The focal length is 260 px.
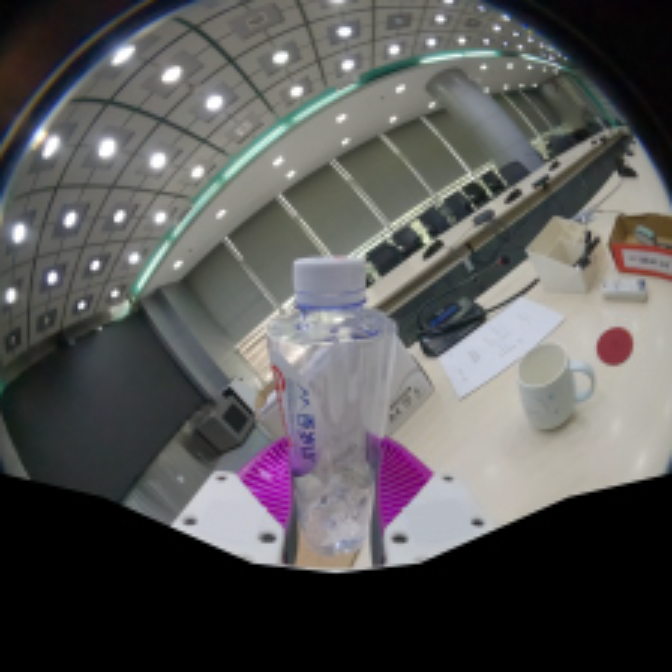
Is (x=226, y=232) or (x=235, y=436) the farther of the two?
(x=226, y=232)

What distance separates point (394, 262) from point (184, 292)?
13.750ft

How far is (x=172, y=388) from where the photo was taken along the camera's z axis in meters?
3.627

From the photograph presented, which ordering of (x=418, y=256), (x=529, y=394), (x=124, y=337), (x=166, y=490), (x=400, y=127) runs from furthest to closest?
(x=400, y=127)
(x=124, y=337)
(x=166, y=490)
(x=418, y=256)
(x=529, y=394)

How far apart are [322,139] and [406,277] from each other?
325.7cm

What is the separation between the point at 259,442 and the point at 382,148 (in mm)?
6081

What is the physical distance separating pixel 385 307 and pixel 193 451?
11.716 ft

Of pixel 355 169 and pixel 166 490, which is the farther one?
pixel 355 169

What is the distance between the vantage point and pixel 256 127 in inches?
85.04

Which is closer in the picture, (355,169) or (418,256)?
(418,256)

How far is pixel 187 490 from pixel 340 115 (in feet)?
19.336

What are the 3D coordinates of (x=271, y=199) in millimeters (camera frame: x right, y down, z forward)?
(-1331, -2721, 4667)

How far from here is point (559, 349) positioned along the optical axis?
0.248m

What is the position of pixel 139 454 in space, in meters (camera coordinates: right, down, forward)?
(-2.627, 1.591, 2.408)

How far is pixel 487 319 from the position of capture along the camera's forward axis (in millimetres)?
620

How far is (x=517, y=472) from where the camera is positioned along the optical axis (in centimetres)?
24.6

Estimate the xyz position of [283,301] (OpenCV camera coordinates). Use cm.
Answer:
(-109.4, -67.0, 520.2)

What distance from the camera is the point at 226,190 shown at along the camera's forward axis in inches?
119.64

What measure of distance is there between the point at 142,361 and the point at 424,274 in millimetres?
4142

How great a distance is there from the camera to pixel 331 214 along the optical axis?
16.131 ft

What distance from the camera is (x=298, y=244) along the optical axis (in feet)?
16.399

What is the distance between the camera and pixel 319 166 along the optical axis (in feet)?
14.946

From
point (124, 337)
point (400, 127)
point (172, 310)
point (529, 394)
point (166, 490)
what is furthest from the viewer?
point (400, 127)
